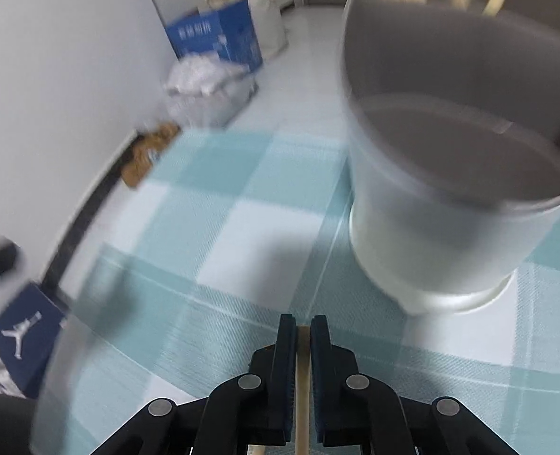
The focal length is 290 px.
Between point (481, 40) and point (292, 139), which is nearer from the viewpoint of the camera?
point (481, 40)

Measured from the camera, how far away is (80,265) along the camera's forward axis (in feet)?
2.665

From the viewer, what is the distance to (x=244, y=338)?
0.165 m

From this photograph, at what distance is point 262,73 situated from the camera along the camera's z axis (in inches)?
47.46

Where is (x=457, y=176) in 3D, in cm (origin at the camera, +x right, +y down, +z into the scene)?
(5.8, -1.8, 8.2)

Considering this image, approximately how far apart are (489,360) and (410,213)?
0.113m

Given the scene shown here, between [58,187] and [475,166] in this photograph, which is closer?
[475,166]

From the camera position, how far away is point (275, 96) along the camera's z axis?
1062 mm

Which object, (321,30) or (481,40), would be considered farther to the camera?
(321,30)

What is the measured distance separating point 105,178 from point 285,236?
100.3 centimetres

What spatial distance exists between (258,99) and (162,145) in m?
0.424

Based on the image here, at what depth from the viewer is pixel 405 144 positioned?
0.285 ft

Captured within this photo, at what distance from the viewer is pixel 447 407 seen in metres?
0.057

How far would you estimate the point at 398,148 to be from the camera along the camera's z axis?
0.086m

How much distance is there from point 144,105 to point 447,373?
4.078ft

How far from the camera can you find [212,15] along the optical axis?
0.875 meters

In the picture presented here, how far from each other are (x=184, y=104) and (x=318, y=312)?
3.284 feet

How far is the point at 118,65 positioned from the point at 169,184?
962 millimetres

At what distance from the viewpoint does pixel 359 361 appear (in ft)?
0.471

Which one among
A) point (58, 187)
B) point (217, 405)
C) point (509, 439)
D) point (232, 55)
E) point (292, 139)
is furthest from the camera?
point (232, 55)

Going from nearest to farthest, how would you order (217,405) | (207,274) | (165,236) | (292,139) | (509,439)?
(217,405) → (509,439) → (207,274) → (165,236) → (292,139)

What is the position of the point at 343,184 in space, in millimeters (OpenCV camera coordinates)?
(47, -32, 213)

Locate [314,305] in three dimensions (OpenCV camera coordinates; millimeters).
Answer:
(20, 46, 168)
